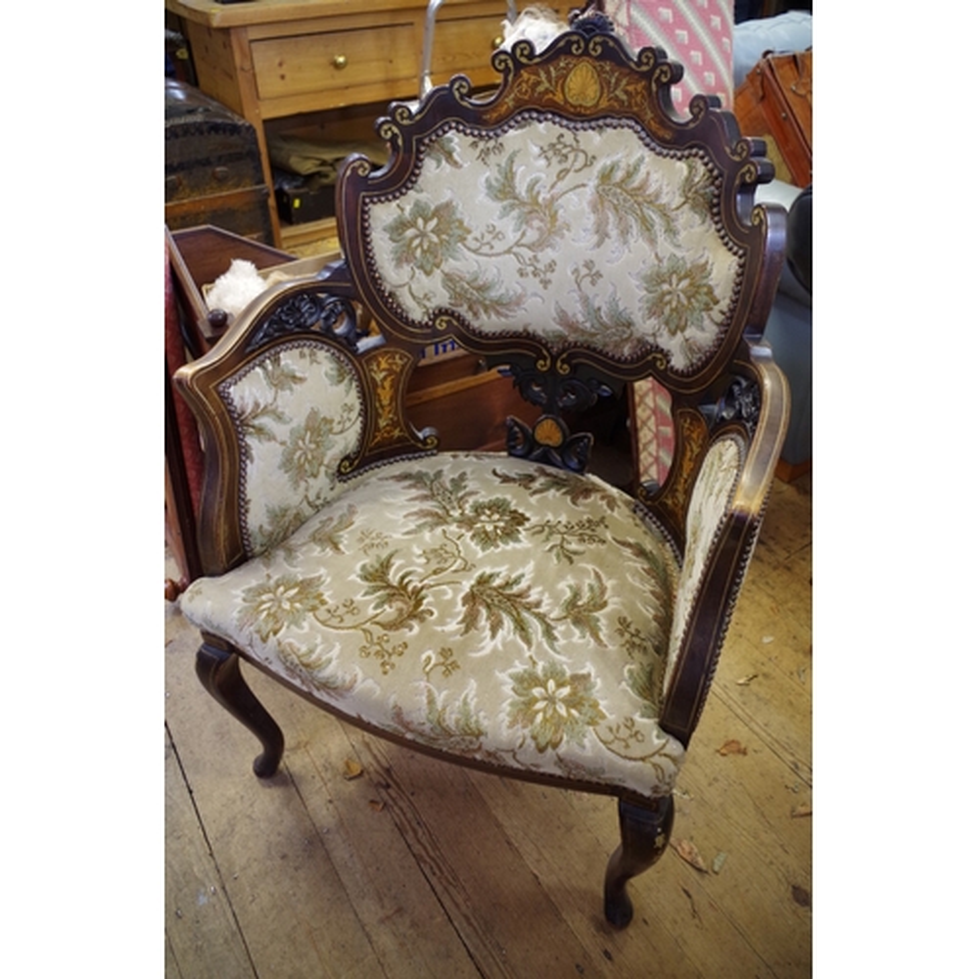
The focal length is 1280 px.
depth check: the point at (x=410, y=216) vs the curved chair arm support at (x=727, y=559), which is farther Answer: the point at (x=410, y=216)
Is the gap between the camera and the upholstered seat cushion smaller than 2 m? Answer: yes
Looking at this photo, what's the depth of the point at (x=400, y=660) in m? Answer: about 1.37 m
